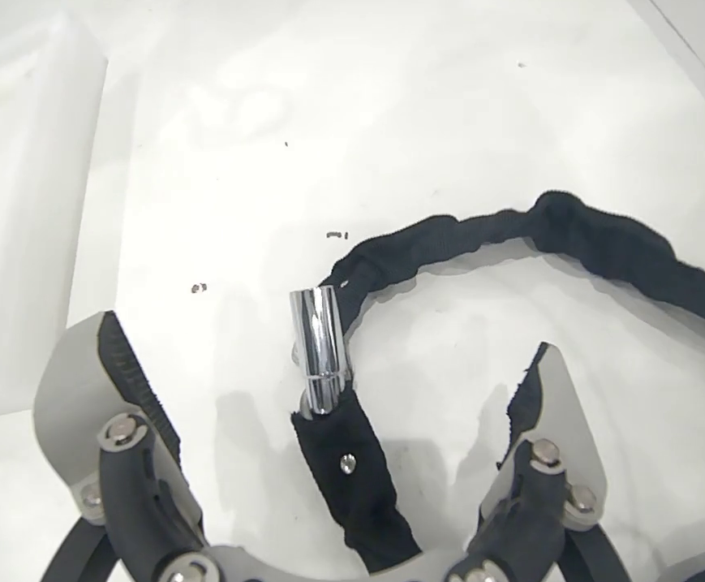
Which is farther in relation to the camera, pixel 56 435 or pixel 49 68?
pixel 49 68

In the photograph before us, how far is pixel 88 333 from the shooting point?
0.306 ft

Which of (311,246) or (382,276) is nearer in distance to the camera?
(382,276)

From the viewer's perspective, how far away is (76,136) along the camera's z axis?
269 millimetres

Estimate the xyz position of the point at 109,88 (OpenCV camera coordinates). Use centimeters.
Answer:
(-19.4, -16.2, 30.9)

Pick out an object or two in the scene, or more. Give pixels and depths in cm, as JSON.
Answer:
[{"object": "chrome cylinder", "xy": [320, 347], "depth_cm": 14.4}]

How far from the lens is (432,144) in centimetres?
22.4

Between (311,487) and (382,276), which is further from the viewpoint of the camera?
(382,276)

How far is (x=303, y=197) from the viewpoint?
0.223 metres

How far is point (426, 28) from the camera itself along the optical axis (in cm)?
26.9

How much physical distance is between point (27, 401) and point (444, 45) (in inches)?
12.64

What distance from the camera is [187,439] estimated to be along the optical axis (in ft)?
0.560

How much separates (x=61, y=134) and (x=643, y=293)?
0.345m

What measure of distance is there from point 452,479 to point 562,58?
0.242 m

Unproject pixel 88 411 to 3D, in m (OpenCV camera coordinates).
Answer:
(-0.059, 0.027, 0.081)

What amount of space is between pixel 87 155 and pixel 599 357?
336 mm

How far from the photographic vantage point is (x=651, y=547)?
0.126 meters

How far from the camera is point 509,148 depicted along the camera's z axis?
0.213 meters
